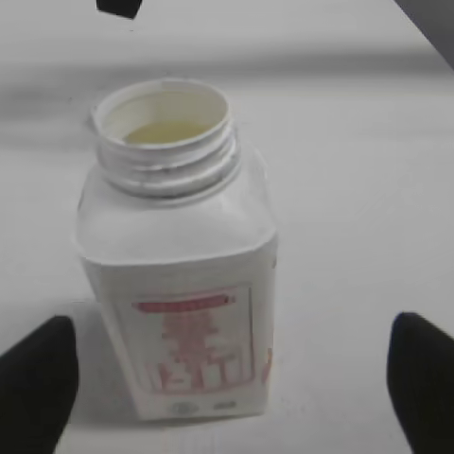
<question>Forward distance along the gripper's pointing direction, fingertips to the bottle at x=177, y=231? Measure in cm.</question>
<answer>2.1</answer>
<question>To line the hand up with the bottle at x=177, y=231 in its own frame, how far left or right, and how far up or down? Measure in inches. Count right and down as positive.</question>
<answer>[-0.6, -0.8]</answer>
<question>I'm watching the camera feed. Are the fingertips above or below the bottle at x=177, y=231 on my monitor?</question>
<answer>below</answer>
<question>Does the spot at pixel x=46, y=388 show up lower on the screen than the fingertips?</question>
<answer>yes</answer>
